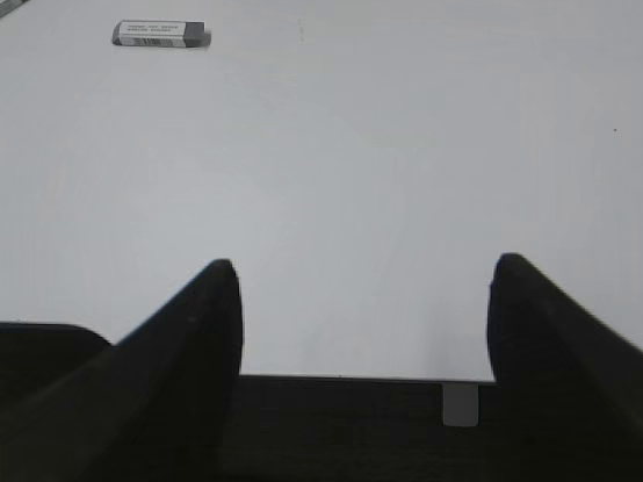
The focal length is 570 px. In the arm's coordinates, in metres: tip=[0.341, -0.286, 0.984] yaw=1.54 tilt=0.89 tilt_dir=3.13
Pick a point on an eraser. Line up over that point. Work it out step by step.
Eraser: pixel (130, 34)
Going straight down, the gripper lands at: (371, 398)
Error right in the picture ~ -0.160 m
Error up in the picture ~ 0.233 m
Picture right, in the arm's axes = (cos(yaw), sin(yaw)) = (cos(1.54), sin(1.54)) = (0.031, 1.000)
Picture up, in the arm's axes = (-sin(yaw), cos(yaw)) = (-1.000, 0.031)
Move = error right * picture right + error up * picture up = -0.160 * (0.031, 1.000) + 0.233 * (-1.000, 0.031) = (-0.238, -0.153) m
Target = tip + move = (0.341, -0.286) + (-0.238, -0.153) = (0.103, -0.439) m
Length of the move = sqrt((-0.238)**2 + (-0.153)**2) = 0.283 m
Already lined up (within 0.02 m)? 0.283 >= 0.02, so no
